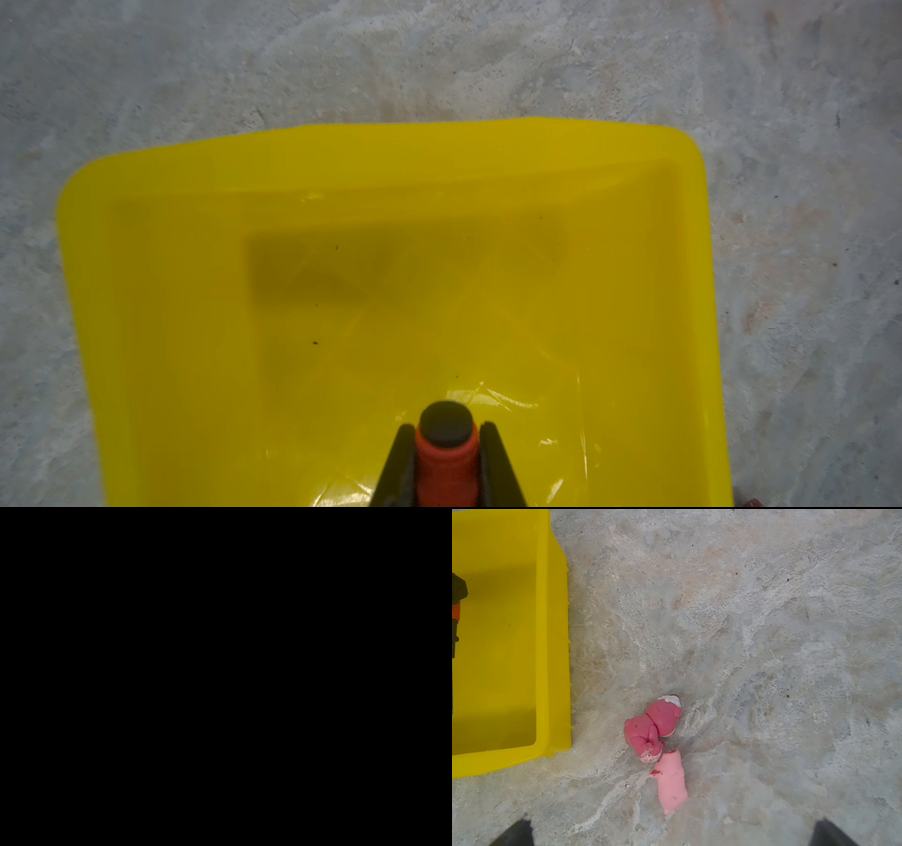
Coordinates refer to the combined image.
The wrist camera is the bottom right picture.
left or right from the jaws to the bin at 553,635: left
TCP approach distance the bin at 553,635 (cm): 19.6
